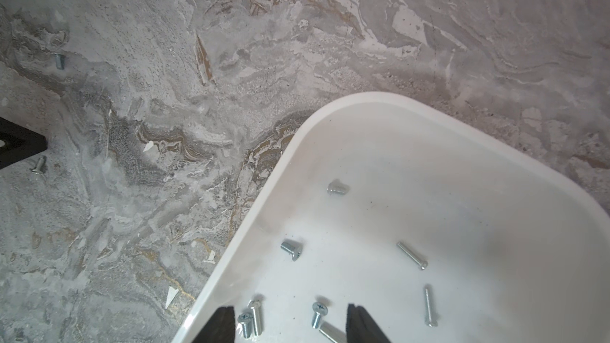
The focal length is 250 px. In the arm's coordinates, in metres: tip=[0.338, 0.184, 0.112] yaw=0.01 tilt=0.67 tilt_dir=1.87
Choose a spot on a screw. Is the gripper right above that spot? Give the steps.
Screw: at (320, 309)
Where the gripper would land: (322, 271)
Gap right in the image: about -0.001 m
Gap up in the image: about -0.026 m
Image right, in the arm's axes = (cos(yaw), sin(yaw)) = (cos(0.01), sin(0.01)) = (1.000, 0.010)
Image up, in the arm's axes = (-sin(yaw), cos(yaw)) = (-0.010, 1.000)
Move = gap right * image right + gap up * image up = -0.001 * (1.000, 0.010) + (-0.026) * (-0.010, 1.000) = (-0.001, -0.026) m
Target = tip + move = (0.338, 0.184) + (-0.001, -0.026) = (0.337, 0.158) m
Distance to move = sqrt((-0.001)^2 + (-0.026)^2) = 0.026 m
Lined up (within 0.02 m)? 0.026 >= 0.02, so no
